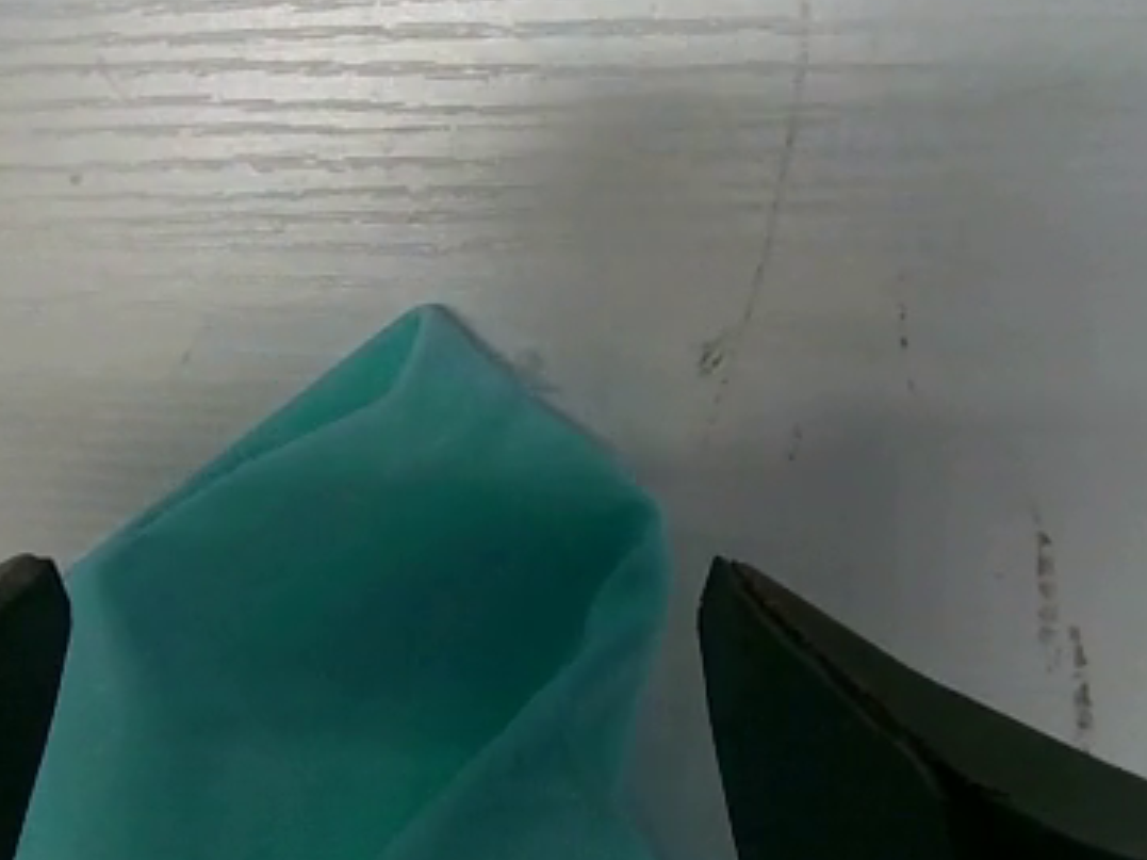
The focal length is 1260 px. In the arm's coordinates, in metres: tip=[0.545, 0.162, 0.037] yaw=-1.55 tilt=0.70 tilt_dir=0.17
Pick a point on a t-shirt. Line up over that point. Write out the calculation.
T-shirt: pixel (369, 784)
Where the gripper would land: (385, 582)
Error right in the image: about -0.003 m
Error up in the image: about -0.028 m
Image right, in the arm's axes = (cos(yaw), sin(yaw)) = (cos(-1.55), sin(-1.55)) = (0.021, -1.000)
Image up, in the arm's axes = (-sin(yaw), cos(yaw)) = (1.000, 0.021)
Move = error right * image right + error up * image up = -0.003 * (0.021, -1.000) + (-0.028) * (1.000, 0.021) = (-0.028, 0.002) m
New position = tip + move = (0.545, 0.162) + (-0.028, 0.002) = (0.517, 0.164) m
Distance to move = sqrt((-0.028)^2 + 0.002^2) = 0.028 m
Lined up to begin with (within 0.02 m)? 0.028 >= 0.02, so no
